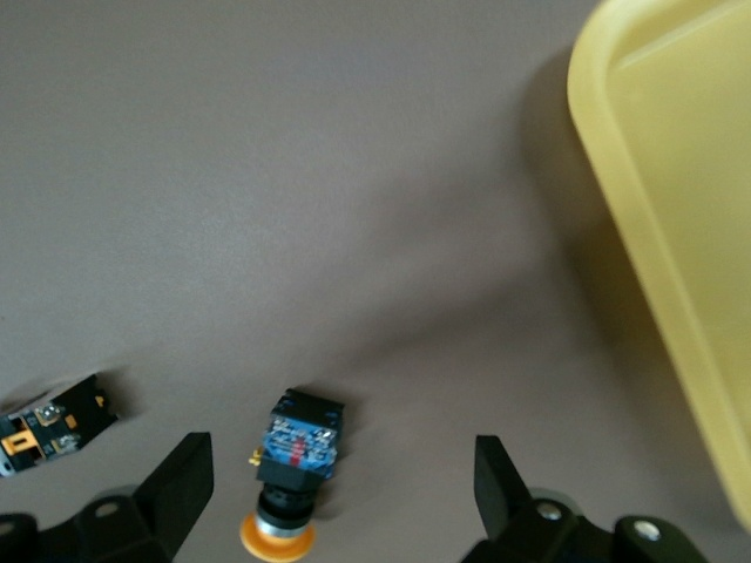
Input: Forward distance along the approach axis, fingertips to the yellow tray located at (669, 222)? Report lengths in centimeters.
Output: 5.4 cm
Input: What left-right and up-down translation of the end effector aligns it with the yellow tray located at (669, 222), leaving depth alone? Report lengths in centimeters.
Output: right 14.7 cm / up 8.2 cm
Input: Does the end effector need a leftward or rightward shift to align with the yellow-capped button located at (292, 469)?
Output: left
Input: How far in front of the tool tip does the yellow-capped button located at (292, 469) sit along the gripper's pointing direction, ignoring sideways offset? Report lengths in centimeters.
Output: 4.8 cm
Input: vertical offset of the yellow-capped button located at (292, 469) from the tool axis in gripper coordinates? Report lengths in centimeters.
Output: down 3.5 cm
